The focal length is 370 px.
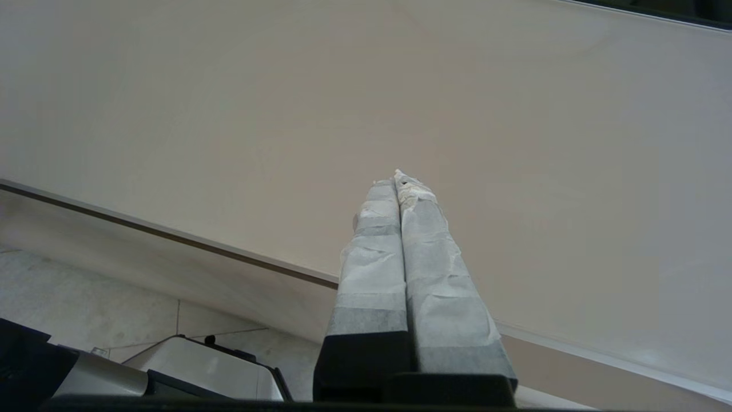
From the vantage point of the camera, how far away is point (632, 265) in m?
0.215

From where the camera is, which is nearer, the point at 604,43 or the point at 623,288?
the point at 623,288

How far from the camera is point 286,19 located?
11.22 inches

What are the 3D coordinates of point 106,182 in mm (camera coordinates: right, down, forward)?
(-169, -16, 236)

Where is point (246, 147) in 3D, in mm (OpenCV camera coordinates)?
(-79, -39, 240)

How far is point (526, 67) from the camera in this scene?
26.9 cm

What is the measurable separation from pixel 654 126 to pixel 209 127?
12.03 inches

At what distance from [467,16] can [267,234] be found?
8.87 inches

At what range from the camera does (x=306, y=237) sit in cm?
22.3

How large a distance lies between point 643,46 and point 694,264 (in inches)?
6.61

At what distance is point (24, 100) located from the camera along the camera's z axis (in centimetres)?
25.6

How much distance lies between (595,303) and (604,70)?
6.88 inches

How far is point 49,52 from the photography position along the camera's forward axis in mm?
272

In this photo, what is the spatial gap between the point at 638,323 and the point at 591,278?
0.034 m

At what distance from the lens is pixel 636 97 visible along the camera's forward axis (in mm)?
261

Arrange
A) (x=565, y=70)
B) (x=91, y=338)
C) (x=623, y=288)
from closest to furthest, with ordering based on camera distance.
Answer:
(x=623, y=288)
(x=565, y=70)
(x=91, y=338)

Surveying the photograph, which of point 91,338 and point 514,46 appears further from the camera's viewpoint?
point 91,338

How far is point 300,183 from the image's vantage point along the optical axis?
235 millimetres

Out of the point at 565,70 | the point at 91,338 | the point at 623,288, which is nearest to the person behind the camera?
the point at 623,288

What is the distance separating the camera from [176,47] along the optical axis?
0.267 m

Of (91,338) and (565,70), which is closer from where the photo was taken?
(565,70)

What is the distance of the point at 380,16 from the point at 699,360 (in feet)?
0.987

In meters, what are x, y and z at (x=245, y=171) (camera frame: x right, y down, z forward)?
(-0.079, -0.023, 0.236)
